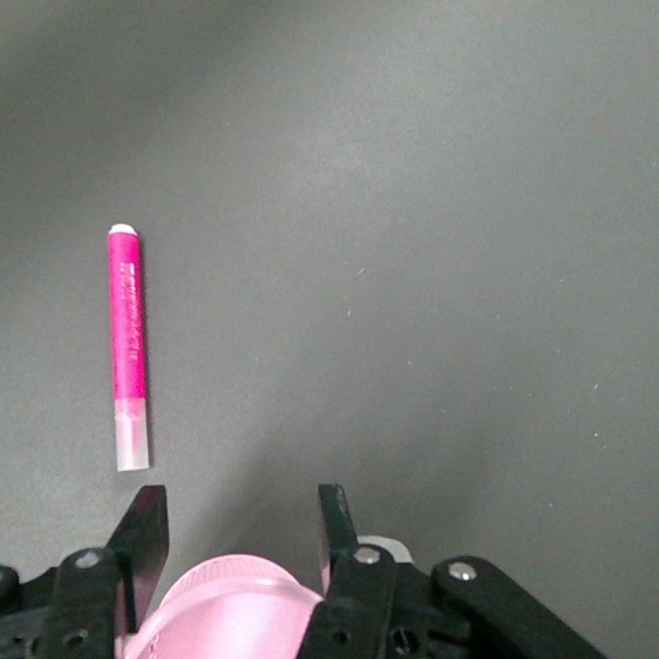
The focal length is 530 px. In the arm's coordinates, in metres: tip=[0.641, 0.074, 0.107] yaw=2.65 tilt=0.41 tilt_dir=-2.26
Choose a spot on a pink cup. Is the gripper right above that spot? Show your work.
Pink cup: pixel (236, 607)
Where the gripper would land: (238, 525)
Error right in the image ~ -0.001 m
Error up in the image ~ -0.024 m
Image right, in the arm's axes = (cos(yaw), sin(yaw)) = (cos(2.65), sin(2.65)) = (-0.882, 0.472)
Image up, in the arm's axes = (-sin(yaw), cos(yaw)) = (-0.472, -0.882)
Move = error right * image right + error up * image up = -0.001 * (-0.882, 0.472) + (-0.024) * (-0.472, -0.882) = (0.012, 0.021) m
Target = tip + move = (0.641, 0.074) + (0.012, 0.021) = (0.653, 0.095) m
Distance to move = sqrt(0.012**2 + 0.021**2) = 0.024 m
Lined up (within 0.02 m)? 0.024 >= 0.02, so no
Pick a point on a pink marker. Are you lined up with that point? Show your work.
Pink marker: pixel (124, 247)
Where the gripper would land: (238, 525)
Error right in the image ~ -0.063 m
Error up in the image ~ 0.145 m
Image right, in the arm's axes = (cos(yaw), sin(yaw)) = (cos(2.65), sin(2.65)) = (-0.882, 0.472)
Image up, in the arm's axes = (-sin(yaw), cos(yaw)) = (-0.472, -0.882)
Move = error right * image right + error up * image up = -0.063 * (-0.882, 0.472) + 0.145 * (-0.472, -0.882) = (-0.013, -0.158) m
Target = tip + move = (0.641, 0.074) + (-0.013, -0.158) = (0.628, -0.084) m
Distance to move = sqrt((-0.013)**2 + (-0.158)**2) = 0.159 m
Lined up (within 0.02 m)? 0.159 >= 0.02, so no
